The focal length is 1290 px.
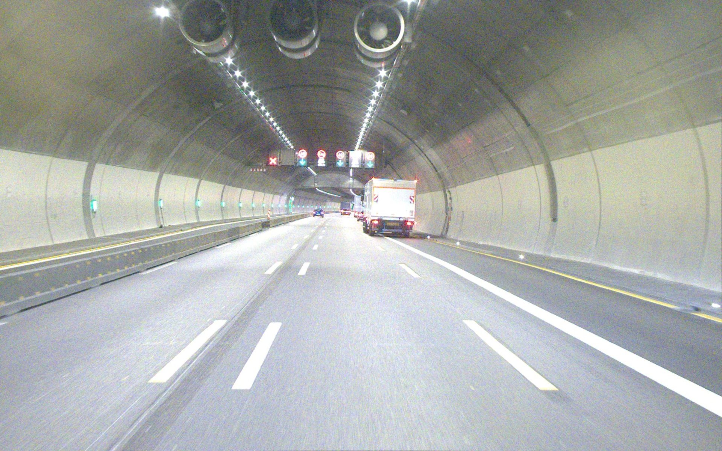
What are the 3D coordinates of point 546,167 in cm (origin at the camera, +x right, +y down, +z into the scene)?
(642, -182, 4394)

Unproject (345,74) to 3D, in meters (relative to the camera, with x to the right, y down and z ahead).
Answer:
(-0.67, -7.23, 64.03)

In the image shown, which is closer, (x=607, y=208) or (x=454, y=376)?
(x=454, y=376)

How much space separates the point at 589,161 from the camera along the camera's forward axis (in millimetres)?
36233

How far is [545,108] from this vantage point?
38532 millimetres

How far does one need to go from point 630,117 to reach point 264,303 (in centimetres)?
1280

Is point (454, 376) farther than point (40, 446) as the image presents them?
Yes

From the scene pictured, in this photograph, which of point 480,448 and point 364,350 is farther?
point 364,350

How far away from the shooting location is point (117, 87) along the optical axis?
4444 cm

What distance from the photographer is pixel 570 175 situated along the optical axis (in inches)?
1565

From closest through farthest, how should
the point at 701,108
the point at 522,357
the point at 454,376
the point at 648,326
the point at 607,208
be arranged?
1. the point at 454,376
2. the point at 522,357
3. the point at 648,326
4. the point at 701,108
5. the point at 607,208

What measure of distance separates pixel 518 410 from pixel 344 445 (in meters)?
1.94

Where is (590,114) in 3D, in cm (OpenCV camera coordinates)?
(601, -275, 3342)

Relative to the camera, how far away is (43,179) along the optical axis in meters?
41.5

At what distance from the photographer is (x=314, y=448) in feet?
26.2

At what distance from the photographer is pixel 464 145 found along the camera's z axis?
64.2 m

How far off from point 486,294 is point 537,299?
1.33 meters

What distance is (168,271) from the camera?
1143 inches

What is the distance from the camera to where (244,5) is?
38.3m

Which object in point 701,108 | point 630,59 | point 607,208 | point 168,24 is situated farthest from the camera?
point 168,24

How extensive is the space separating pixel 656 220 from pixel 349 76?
3738 cm

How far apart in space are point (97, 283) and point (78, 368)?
11.4 m

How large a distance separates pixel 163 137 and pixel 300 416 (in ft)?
173
